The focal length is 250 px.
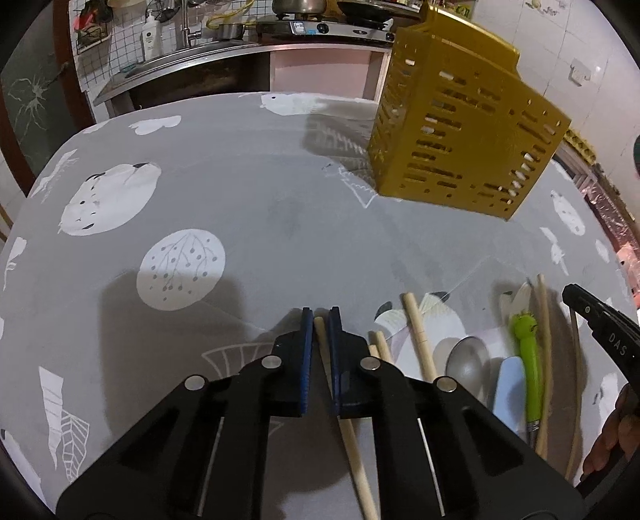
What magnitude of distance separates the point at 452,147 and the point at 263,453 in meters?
0.195

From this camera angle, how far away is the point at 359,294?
0.139 m

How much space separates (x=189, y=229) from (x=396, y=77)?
0.186m

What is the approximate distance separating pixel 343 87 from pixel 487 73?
1.120 metres

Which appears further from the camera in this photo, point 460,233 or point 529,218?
point 529,218

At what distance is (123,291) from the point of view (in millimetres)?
119

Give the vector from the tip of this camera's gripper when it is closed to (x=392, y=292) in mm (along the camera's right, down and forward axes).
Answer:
(44, -12, 11)

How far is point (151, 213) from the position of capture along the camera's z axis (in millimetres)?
153

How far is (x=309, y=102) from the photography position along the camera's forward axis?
262mm

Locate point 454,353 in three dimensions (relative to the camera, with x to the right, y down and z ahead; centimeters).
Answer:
(7.9, 5.8, 12.1)

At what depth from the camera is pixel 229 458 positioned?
37 mm

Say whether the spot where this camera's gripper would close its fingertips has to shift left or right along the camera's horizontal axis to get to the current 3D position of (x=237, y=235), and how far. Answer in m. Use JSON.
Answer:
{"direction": "left", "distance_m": 0.052}

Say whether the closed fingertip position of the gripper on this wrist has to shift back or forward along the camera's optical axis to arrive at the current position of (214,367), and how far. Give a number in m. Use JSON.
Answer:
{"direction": "back", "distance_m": 0.024}

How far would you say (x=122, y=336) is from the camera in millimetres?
104

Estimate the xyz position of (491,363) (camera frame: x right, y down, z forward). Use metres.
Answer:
(0.109, 0.069, 0.118)

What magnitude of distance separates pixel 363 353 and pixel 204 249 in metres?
0.113

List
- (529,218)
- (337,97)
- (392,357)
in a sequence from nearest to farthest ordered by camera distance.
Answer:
(392,357)
(529,218)
(337,97)

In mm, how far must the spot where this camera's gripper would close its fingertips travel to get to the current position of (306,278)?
25

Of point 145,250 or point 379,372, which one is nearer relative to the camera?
point 379,372

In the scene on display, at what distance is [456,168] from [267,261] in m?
0.154

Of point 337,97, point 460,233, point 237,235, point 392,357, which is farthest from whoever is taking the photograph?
point 337,97

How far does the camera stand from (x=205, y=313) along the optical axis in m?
0.122

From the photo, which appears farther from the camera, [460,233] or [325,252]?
[460,233]

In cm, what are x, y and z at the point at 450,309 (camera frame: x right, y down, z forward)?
(8.3, 3.4, 13.9)

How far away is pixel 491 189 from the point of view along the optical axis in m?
0.172

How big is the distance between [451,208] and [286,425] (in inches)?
7.98

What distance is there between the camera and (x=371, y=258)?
6.05 inches
